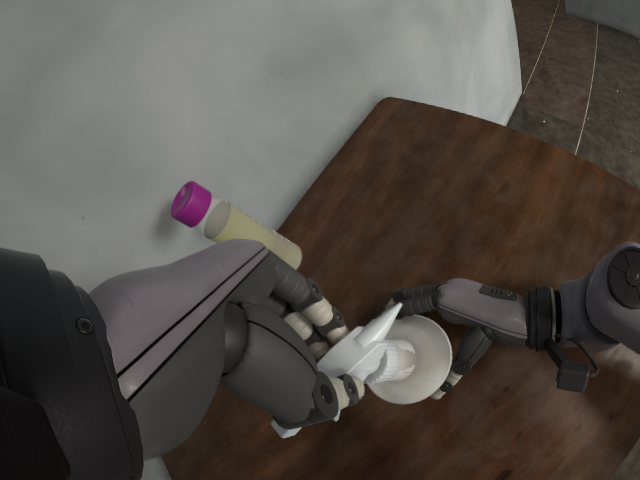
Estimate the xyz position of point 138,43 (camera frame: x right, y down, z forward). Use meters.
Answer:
(-0.241, -0.261, 0.244)

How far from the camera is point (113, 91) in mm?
257

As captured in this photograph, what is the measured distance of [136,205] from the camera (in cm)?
35.6

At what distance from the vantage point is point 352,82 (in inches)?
19.27

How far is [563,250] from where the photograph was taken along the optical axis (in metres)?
0.259

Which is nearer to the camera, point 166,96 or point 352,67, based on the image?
point 166,96

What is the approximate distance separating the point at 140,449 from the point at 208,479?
2.016 feet

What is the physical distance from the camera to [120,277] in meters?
0.055

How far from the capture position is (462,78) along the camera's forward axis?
71.1 cm

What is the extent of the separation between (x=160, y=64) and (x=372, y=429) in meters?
0.574

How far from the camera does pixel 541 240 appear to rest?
281 mm

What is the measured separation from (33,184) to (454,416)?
636 mm

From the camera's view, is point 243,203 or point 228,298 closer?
point 228,298

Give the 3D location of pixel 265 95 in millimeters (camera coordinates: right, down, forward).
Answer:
(-89, -237, 403)

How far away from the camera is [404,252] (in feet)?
1.274

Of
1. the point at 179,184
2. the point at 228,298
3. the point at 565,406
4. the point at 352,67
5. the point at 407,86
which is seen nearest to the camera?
the point at 228,298

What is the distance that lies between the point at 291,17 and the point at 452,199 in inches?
15.47

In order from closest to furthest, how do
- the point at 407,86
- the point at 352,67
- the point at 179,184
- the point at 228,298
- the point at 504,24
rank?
1. the point at 228,298
2. the point at 179,184
3. the point at 352,67
4. the point at 407,86
5. the point at 504,24

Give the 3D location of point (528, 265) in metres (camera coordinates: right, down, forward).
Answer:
(0.267, 0.033, 0.282)

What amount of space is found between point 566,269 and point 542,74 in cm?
171.2

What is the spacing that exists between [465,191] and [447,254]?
103mm

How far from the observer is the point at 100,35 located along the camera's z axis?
0.665ft

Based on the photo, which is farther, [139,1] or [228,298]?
[139,1]
